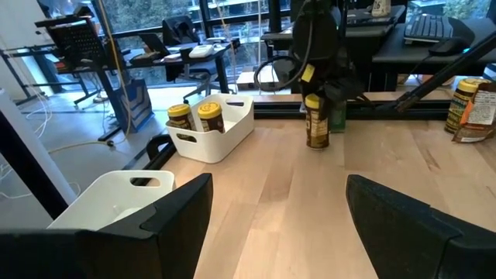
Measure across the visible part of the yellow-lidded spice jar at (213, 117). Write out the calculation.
Physical span ≈ 4.3 cm
Endpoints: (201, 119), (222, 116)
Span in the image = √((222 − 201)² + (119 − 116)²) = 21 px
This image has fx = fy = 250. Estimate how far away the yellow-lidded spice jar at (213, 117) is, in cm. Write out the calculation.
Depth = focal length × physical span / span in the image = 250 × 4.3 / 21 = 51.2 cm
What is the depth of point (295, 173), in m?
0.48
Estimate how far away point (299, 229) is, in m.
0.37
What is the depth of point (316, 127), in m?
0.50
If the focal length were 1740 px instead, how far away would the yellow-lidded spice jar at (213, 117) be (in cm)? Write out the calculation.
Depth = focal length × physical span / span in the image = 1740 × 4.3 / 21 = 356.3 cm
